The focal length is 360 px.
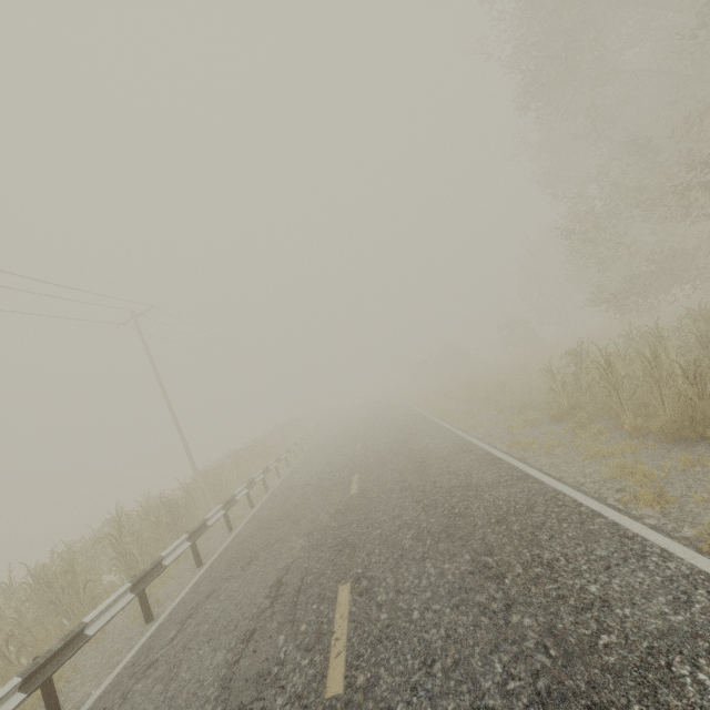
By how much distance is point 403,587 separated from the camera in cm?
443

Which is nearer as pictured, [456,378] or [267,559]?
[267,559]

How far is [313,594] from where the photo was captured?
5039mm

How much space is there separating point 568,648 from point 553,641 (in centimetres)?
13

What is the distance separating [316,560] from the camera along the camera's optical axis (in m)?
6.05

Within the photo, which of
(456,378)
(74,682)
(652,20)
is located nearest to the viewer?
(74,682)

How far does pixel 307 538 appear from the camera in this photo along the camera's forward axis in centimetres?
720

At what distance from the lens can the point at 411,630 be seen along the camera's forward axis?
12.0 ft

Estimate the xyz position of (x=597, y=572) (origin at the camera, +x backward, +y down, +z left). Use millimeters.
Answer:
(-3600, 2210, -2458)

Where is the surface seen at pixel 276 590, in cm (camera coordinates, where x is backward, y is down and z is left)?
(-555, 368, 122)

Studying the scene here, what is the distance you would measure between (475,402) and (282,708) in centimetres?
1581

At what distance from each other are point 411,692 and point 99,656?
6.35 m

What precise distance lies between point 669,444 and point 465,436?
5.41 m

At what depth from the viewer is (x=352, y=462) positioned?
1286 centimetres

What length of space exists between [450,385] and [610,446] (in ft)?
65.4

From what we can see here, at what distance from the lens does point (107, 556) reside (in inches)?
475

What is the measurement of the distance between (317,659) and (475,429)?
952 cm

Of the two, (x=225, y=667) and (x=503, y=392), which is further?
(x=503, y=392)

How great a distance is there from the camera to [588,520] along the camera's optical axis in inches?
179

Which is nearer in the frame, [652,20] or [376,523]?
[376,523]

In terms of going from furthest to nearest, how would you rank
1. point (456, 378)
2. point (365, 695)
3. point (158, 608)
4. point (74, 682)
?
1. point (456, 378)
2. point (158, 608)
3. point (74, 682)
4. point (365, 695)

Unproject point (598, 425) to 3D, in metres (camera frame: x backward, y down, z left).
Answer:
(-7.69, 1.53, -5.28)
